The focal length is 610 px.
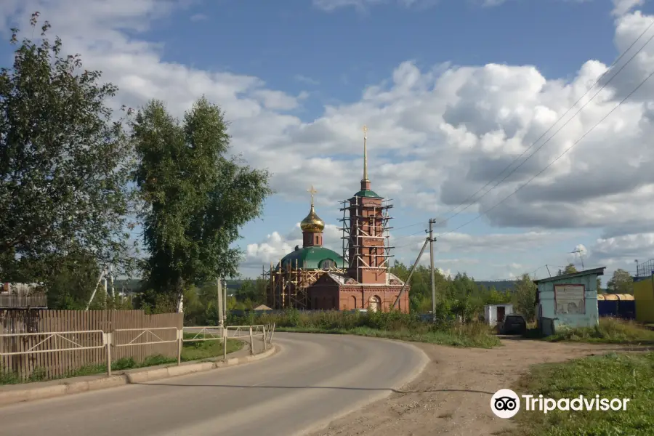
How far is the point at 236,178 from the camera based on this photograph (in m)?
30.3

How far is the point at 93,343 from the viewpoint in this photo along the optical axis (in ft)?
60.9

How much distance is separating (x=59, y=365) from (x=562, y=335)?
25885mm

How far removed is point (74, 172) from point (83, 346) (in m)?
5.29

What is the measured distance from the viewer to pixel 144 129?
2753cm

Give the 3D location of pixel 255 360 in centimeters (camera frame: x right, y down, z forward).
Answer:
(-259, 516, 2216)

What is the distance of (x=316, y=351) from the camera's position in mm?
26891

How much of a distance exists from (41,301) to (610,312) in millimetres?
48390

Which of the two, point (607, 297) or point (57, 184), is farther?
point (607, 297)

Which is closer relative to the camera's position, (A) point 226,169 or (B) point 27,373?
(B) point 27,373

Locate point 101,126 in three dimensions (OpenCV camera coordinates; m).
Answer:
(-6.42, -2.60, 17.44)

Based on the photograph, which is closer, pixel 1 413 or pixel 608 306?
pixel 1 413

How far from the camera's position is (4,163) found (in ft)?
50.2

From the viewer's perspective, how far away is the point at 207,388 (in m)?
14.5

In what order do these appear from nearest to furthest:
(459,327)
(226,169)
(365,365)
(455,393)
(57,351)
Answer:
(455,393), (57,351), (365,365), (226,169), (459,327)

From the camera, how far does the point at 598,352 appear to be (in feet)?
78.7

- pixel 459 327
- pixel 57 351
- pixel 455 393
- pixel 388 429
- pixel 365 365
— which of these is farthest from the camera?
pixel 459 327

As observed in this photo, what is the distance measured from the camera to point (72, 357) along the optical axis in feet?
55.7

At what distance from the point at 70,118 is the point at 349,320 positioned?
33.6 meters

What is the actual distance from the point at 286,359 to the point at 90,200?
9666 millimetres

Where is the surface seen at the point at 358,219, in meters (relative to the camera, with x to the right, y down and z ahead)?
(3.98, 0.23, 77.12)

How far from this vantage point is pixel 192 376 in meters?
17.0

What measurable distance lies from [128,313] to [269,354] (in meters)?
6.68
